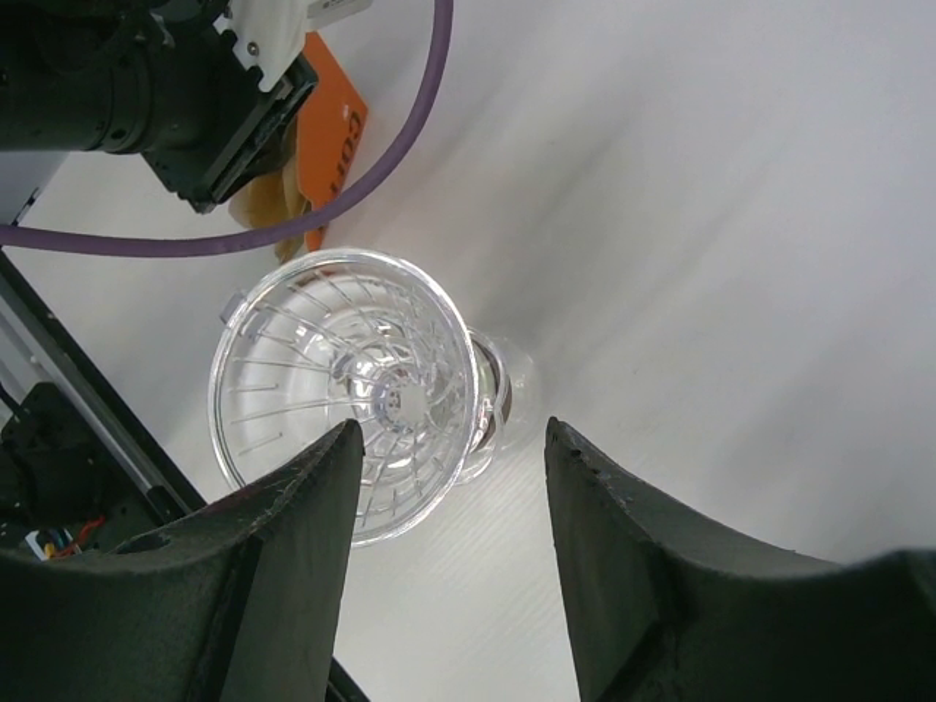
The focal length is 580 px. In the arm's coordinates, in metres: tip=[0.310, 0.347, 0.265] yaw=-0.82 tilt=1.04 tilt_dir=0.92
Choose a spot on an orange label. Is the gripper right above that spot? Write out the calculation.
Orange label: pixel (332, 116)
Going straight down, the gripper lands at: (556, 436)
Error right in the picture ≈ -0.135 m
Error up in the picture ≈ 0.209 m
Picture right, in the arm's axes = (cos(yaw), sin(yaw)) = (cos(-0.82), sin(-0.82)) = (0.682, -0.731)
Picture up, in the arm's axes = (-sin(yaw), cos(yaw)) = (0.731, 0.682)
Move = error right · picture right + error up · picture up = -0.135 · (0.682, -0.731) + 0.209 · (0.731, 0.682) = (0.061, 0.241) m
Goal = tip + move = (0.310, 0.347) + (0.061, 0.241) = (0.371, 0.588) m
Distance to move = √(0.061² + 0.241²) = 0.249 m
Lined up (within 0.02 m)? 0.249 ≥ 0.02, so no
